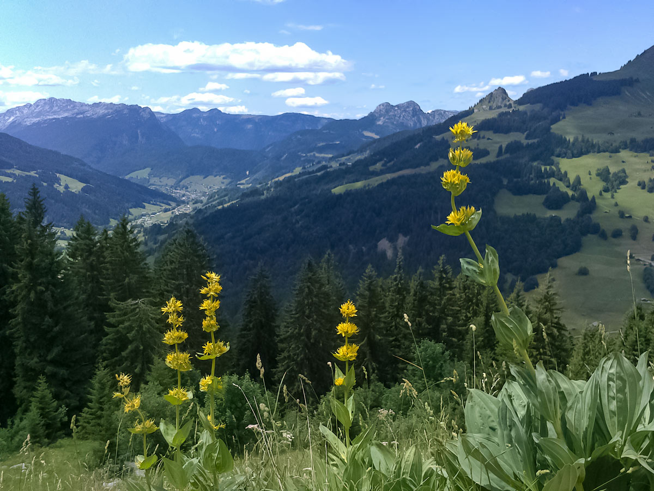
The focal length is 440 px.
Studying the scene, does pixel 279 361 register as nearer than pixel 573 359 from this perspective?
No

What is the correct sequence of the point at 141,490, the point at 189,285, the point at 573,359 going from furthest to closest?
1. the point at 189,285
2. the point at 573,359
3. the point at 141,490

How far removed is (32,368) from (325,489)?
3486 cm

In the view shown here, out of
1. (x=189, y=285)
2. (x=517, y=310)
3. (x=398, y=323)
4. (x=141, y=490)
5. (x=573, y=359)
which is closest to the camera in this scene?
(x=517, y=310)

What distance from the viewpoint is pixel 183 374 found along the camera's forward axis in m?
27.9

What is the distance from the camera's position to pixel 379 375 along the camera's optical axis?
39.6 m

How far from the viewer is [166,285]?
3581cm

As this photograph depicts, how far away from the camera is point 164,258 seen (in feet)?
133

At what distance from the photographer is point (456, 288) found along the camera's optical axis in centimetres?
4700

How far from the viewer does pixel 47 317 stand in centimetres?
3020

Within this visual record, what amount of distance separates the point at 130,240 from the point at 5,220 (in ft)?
28.5

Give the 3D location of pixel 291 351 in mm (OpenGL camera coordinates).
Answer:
(-2895, -8729, -36438)

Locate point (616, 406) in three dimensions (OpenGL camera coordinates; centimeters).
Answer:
(148, -82, -226)

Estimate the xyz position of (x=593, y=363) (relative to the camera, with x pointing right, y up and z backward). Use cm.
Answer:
(608, -268, -1009)

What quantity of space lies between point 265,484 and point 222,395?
636 inches

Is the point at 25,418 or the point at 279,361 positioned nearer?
the point at 25,418

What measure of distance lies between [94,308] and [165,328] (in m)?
7.48

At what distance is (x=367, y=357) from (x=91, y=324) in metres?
21.8

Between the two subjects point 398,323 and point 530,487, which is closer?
point 530,487

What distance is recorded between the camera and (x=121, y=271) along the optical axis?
34.6m

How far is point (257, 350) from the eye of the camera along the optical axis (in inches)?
1581

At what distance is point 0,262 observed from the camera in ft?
105

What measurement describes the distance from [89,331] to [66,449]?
14.7 m
